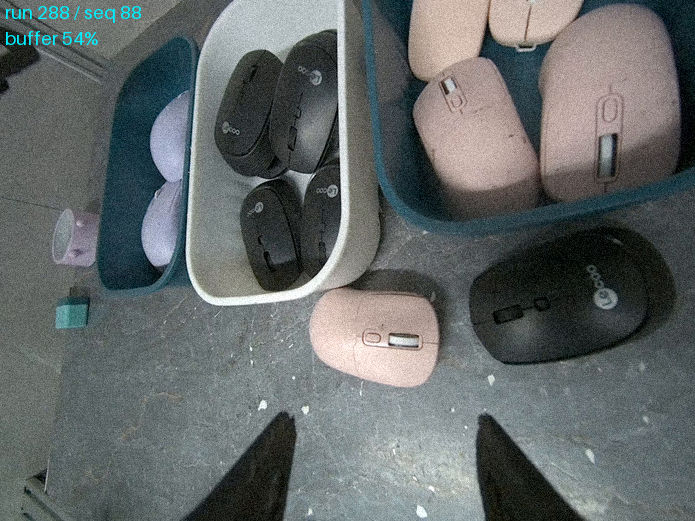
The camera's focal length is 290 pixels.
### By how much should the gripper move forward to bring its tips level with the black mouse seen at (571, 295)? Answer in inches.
2.4

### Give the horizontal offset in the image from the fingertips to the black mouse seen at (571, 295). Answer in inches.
right 3.6

